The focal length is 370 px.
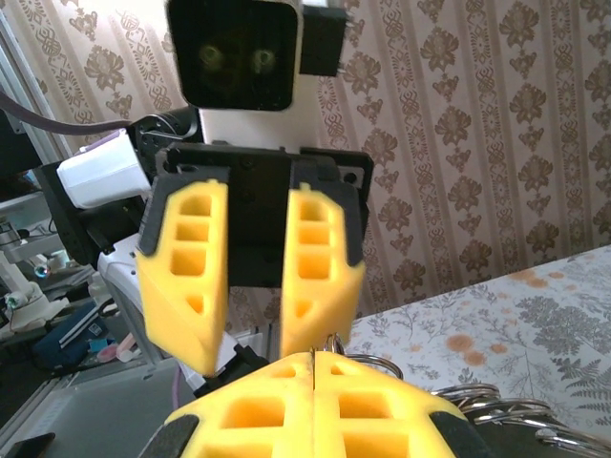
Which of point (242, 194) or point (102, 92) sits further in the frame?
point (102, 92)

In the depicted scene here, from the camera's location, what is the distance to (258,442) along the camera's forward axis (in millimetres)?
58

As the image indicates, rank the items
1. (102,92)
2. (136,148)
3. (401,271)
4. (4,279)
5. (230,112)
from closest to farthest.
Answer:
(230,112)
(136,148)
(102,92)
(401,271)
(4,279)

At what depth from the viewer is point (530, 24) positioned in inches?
25.32

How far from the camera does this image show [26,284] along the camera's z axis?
1.095m

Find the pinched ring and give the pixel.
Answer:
(331, 345)

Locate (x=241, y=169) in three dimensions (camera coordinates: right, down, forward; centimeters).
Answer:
(-2.8, -2.5, 15.4)

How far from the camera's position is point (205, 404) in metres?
0.068

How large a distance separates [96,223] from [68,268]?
846mm

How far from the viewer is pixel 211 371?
0.342 ft

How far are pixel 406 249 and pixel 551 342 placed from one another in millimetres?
304

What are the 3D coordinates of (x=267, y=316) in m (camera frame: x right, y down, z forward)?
(-0.086, 0.186, 0.790)

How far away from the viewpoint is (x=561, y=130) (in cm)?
70.1

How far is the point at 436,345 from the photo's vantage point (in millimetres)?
583

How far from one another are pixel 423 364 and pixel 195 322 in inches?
20.66

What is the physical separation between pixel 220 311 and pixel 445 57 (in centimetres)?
68.9

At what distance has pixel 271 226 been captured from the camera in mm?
169

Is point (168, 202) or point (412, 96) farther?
point (412, 96)
